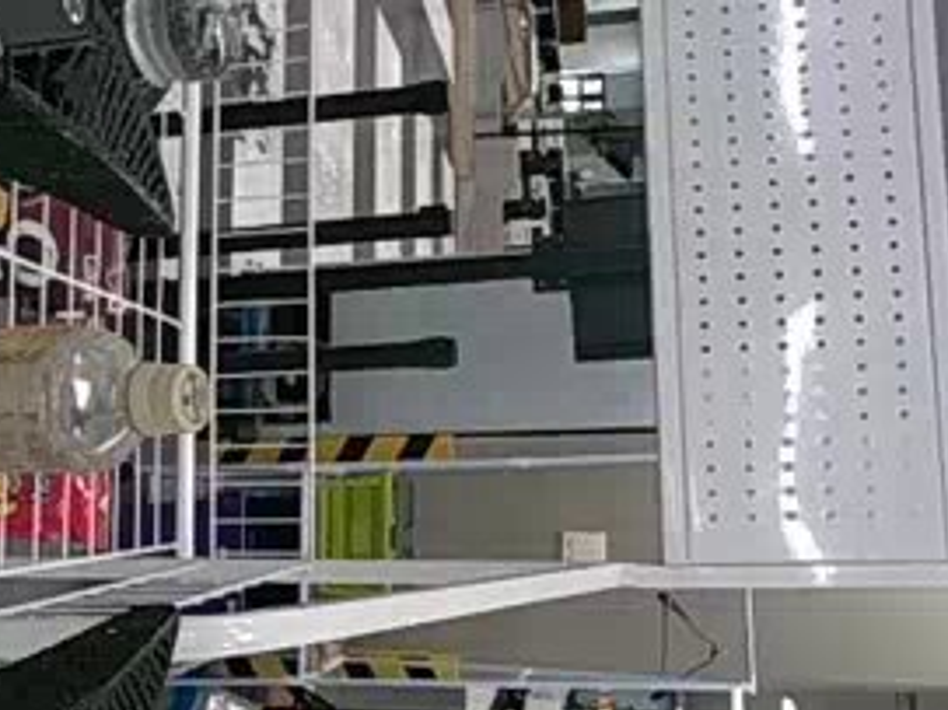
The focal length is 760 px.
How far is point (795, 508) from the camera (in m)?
0.491
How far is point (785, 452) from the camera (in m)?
0.495
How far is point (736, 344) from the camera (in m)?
0.504
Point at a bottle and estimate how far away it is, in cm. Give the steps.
Position in the image: (15, 400)
Opposite edges: (48, 327), (48, 470)
Span in the image = 470 - 327 = 143 px
Physical span: about 6.0 cm
Distance = focal length * physical span / span in the image = 760 * 6.0 / 143 = 31.9 cm
